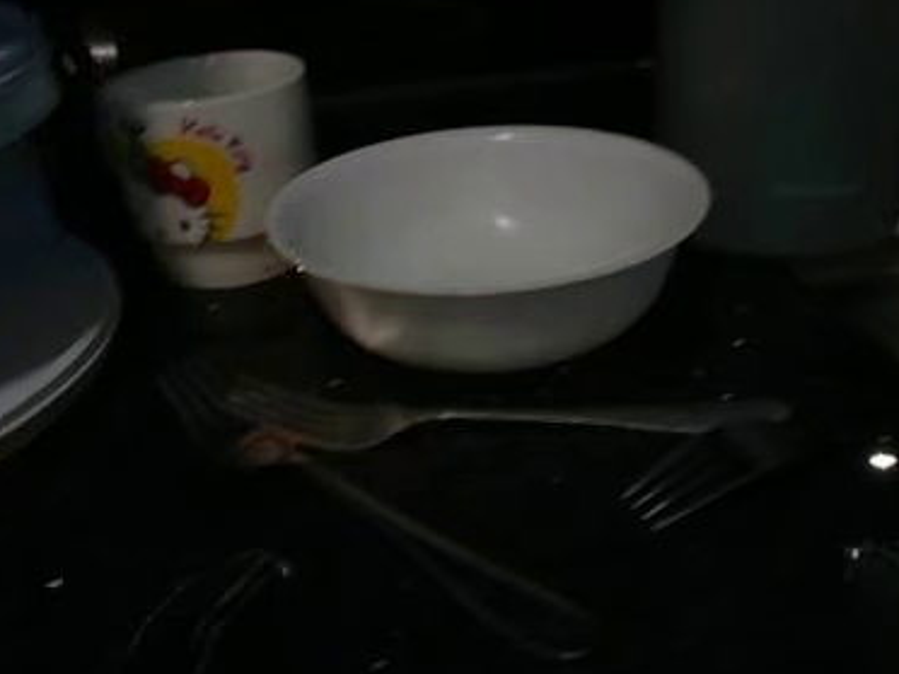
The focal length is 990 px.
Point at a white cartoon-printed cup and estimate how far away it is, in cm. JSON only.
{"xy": [209, 129], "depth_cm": 37.0}
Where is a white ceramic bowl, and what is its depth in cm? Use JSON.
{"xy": [477, 250], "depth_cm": 39.4}
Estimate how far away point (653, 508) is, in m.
0.281
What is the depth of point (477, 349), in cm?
31.2
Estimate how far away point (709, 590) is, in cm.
25.3
